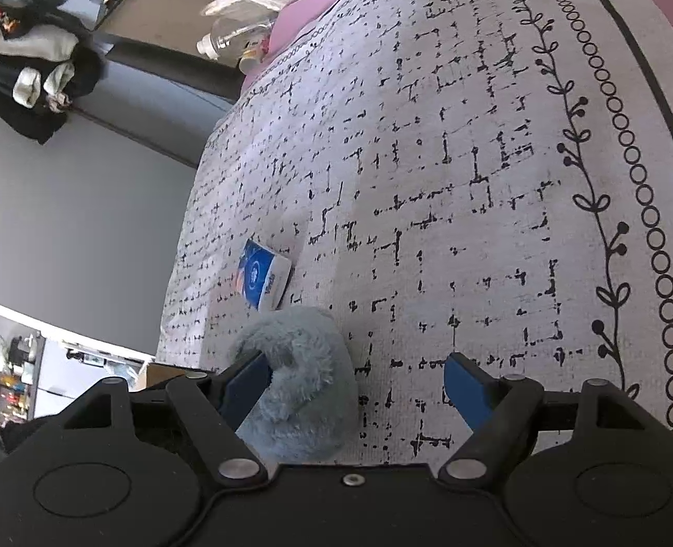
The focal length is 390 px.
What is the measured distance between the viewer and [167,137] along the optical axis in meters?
1.592

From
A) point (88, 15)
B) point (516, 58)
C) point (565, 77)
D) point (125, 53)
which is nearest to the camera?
point (565, 77)

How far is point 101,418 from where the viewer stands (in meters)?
0.075

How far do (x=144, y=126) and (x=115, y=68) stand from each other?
14.29 inches

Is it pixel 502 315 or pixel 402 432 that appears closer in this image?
pixel 502 315

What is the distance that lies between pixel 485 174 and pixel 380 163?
9.4 centimetres

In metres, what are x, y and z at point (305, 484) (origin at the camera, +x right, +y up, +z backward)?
(-0.005, -0.033, -0.054)

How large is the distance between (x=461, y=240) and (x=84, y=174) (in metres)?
1.706

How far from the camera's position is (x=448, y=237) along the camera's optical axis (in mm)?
220

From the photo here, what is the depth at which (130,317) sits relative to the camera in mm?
1438

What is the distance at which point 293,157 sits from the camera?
1.372ft

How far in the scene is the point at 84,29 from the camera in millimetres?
969

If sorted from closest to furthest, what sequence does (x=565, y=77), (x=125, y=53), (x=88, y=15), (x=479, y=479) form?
1. (x=479, y=479)
2. (x=565, y=77)
3. (x=125, y=53)
4. (x=88, y=15)

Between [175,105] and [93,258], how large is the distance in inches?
27.98

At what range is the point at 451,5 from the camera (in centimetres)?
28.0

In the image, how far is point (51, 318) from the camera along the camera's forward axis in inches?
47.19

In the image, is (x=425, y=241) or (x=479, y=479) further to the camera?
(x=425, y=241)

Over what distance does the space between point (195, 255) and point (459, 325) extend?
20.04 inches

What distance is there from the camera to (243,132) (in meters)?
0.604

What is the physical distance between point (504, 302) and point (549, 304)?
25 millimetres

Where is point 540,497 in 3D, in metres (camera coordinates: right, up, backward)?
(0.030, -0.034, -0.045)

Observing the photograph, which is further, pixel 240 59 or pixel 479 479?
pixel 240 59

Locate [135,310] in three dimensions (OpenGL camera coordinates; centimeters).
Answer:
(-84.0, -15.6, -146.2)
